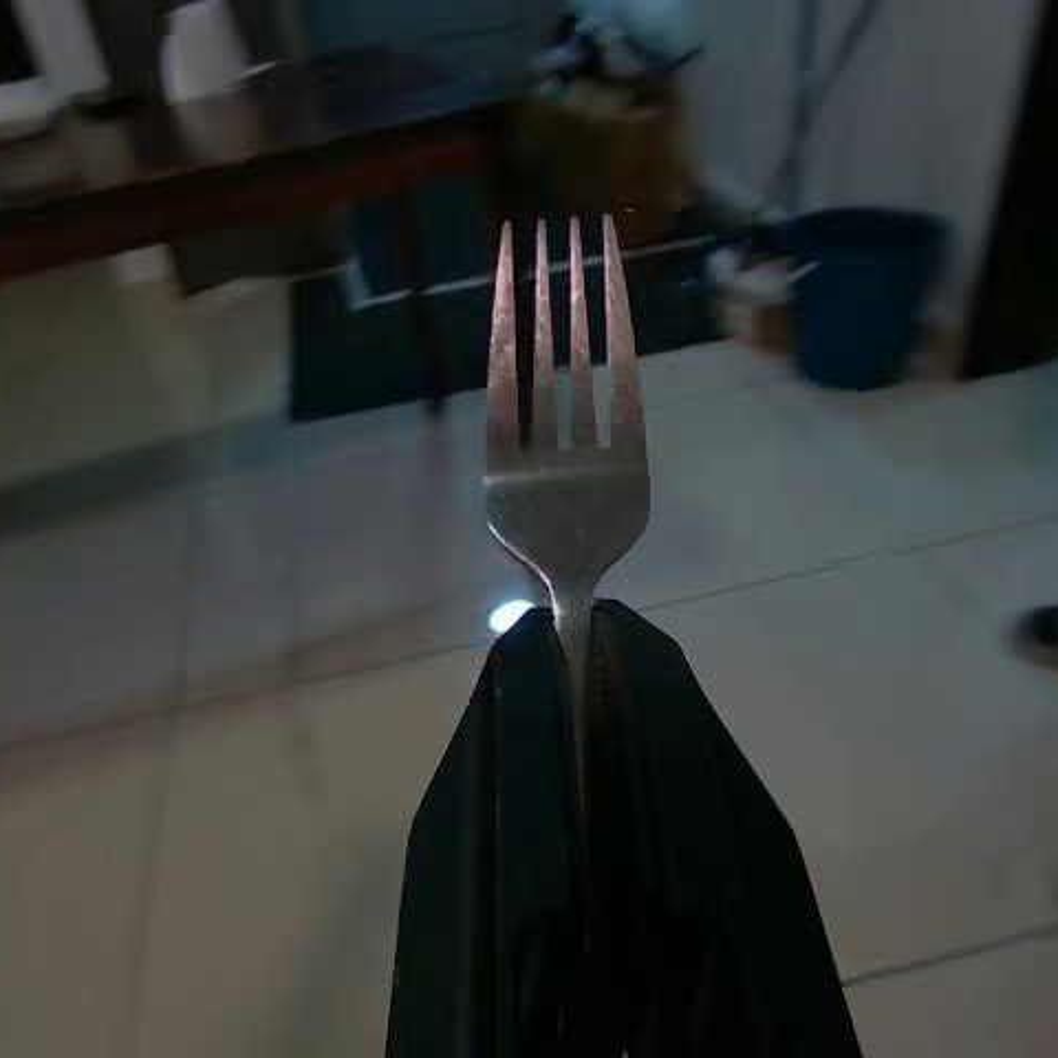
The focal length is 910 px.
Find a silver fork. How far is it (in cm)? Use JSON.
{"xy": [569, 494], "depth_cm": 12.1}
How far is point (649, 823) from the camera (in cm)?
7.3
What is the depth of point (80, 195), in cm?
86.3
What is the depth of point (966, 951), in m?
0.851
